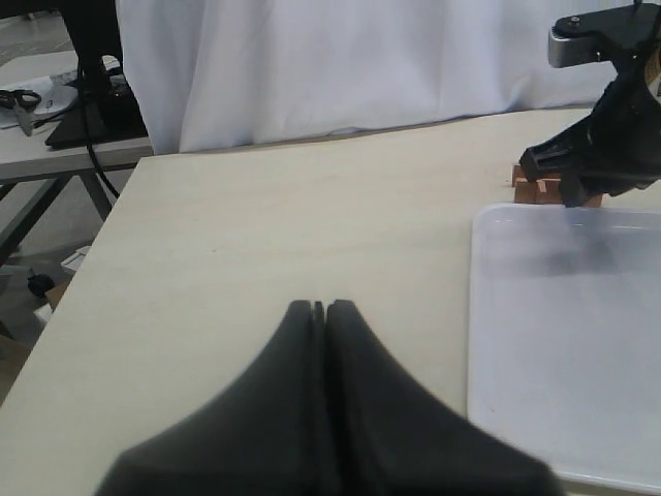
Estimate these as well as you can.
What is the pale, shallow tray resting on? It is resting on the light-coloured tabletop.
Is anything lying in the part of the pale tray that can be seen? No, the visible part of the tray looks empty.
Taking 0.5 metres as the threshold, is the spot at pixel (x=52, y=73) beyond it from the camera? Yep.
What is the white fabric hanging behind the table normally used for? Hanging fabric like this is normally used as a curtain to screen off an area.
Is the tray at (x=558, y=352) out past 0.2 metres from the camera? Yep.
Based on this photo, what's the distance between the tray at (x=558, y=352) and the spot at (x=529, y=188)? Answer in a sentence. It comes to 0.190 metres.
